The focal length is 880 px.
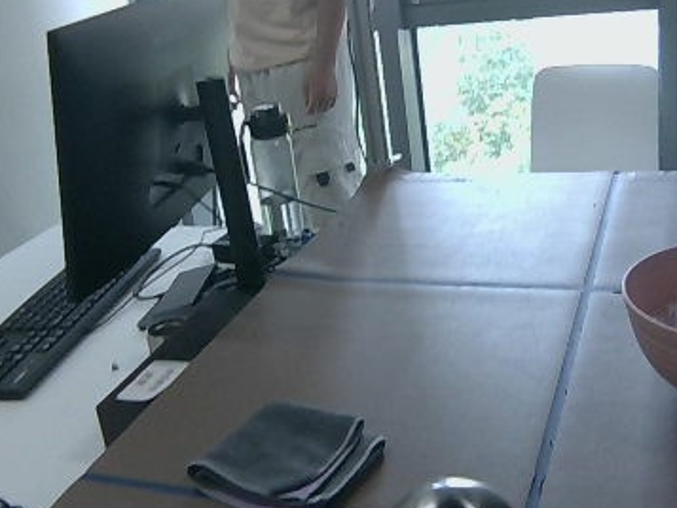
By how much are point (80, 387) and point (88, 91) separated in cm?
39.4

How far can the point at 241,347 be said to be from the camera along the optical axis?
98.8 cm

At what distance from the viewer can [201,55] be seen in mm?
1323

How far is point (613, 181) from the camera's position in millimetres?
1305

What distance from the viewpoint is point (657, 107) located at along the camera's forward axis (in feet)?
7.356

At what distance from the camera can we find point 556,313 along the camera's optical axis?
3.119 feet

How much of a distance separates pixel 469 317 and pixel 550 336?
3.98 inches

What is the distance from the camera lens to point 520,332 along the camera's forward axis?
923 millimetres

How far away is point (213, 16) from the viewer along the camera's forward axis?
135.1cm

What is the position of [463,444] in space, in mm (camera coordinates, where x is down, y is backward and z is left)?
(164, -764, -108)

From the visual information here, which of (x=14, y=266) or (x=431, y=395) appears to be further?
(x=14, y=266)

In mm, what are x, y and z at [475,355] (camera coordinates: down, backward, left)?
(103, -898, -139)

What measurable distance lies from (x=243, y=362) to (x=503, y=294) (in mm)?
304

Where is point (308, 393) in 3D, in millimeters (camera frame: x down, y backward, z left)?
(136, -879, 29)

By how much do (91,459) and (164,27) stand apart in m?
0.563

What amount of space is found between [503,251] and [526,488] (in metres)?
0.472

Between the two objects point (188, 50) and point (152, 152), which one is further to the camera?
point (188, 50)

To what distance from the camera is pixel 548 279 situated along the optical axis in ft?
3.385

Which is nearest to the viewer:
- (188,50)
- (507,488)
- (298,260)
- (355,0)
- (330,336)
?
(507,488)

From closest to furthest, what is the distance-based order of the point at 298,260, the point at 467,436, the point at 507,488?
the point at 507,488, the point at 467,436, the point at 298,260

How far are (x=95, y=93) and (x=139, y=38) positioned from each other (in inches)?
5.08

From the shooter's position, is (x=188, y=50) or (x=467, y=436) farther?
(x=188, y=50)

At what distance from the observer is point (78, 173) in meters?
1.022
